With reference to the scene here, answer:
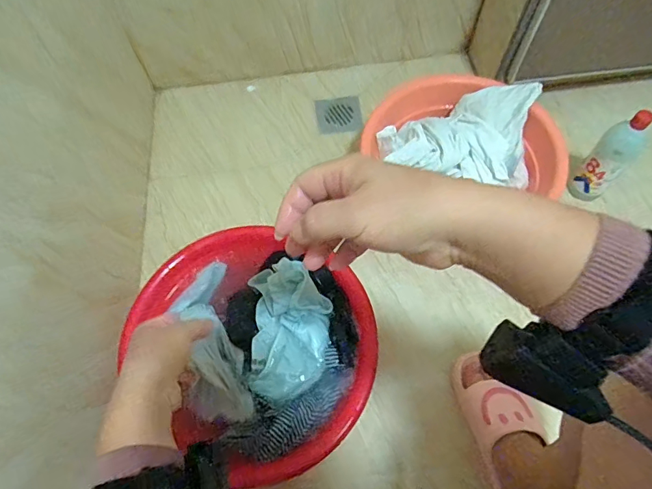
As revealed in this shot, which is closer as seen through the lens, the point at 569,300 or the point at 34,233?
the point at 569,300

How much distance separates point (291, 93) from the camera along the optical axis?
97.8cm

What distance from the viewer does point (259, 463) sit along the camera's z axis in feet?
1.856

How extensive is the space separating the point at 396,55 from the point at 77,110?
680 mm

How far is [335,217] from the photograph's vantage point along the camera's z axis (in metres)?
0.266

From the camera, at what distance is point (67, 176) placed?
62.1 centimetres

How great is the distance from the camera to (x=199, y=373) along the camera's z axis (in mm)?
449

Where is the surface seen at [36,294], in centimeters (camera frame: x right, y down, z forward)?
(-35.2, 6.0, 52.1)

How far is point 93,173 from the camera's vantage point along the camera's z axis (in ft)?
2.284

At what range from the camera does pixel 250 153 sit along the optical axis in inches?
35.92

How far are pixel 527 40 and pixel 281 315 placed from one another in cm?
65.2

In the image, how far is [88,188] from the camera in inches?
26.56

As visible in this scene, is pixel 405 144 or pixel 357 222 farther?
pixel 405 144

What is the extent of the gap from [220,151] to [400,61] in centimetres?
45.8

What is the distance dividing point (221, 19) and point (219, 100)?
0.165 meters

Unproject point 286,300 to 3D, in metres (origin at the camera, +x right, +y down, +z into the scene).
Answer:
(-0.058, 0.081, 0.641)

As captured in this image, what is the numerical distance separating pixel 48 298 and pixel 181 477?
0.323m

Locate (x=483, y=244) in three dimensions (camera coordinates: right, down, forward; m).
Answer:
(0.088, 0.000, 0.250)

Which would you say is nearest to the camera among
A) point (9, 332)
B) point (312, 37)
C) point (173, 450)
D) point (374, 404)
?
point (173, 450)

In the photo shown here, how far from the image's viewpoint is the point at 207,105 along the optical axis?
97.7cm

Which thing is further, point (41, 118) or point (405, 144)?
point (405, 144)

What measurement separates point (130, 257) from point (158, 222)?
95 mm

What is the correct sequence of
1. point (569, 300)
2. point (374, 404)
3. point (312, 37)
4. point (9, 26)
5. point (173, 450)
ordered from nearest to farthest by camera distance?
point (569, 300) < point (173, 450) < point (9, 26) < point (374, 404) < point (312, 37)
